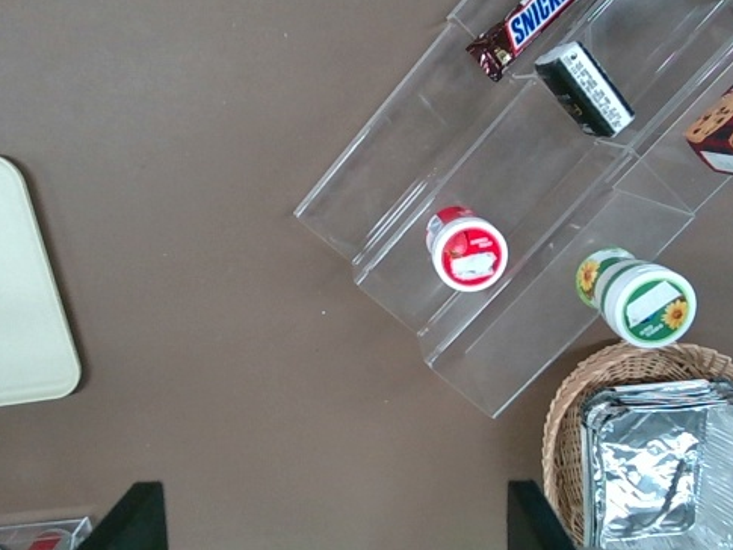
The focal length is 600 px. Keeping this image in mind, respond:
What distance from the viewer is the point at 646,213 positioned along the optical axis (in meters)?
0.52

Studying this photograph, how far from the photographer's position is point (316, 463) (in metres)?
0.68

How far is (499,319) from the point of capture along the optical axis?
1.928 feet

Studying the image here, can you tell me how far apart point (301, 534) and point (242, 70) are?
51.8 cm

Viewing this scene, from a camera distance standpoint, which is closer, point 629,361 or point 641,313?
point 641,313

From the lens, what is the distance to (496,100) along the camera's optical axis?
1.883 ft

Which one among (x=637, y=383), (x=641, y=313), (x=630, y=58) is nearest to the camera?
(x=641, y=313)

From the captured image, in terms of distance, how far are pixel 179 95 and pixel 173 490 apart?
429 mm

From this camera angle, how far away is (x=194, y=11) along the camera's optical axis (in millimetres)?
548

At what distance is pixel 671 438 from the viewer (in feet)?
1.98

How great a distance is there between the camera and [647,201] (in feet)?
1.71

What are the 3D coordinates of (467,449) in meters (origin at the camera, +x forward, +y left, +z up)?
(0.679, -0.115, -0.199)

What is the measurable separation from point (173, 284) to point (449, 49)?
1.175 ft

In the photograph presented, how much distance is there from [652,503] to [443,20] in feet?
1.72

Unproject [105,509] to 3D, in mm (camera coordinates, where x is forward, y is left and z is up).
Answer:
(691, 297, -268)

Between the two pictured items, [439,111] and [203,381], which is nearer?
[439,111]

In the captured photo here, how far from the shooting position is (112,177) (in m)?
0.59

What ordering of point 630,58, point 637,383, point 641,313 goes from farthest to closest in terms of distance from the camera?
point 637,383, point 630,58, point 641,313

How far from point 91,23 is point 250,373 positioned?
369 mm

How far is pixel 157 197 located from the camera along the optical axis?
596mm

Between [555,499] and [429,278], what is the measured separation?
0.947 feet

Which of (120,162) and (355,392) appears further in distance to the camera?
(355,392)

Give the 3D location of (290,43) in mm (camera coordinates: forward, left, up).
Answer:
(556, 69, 214)
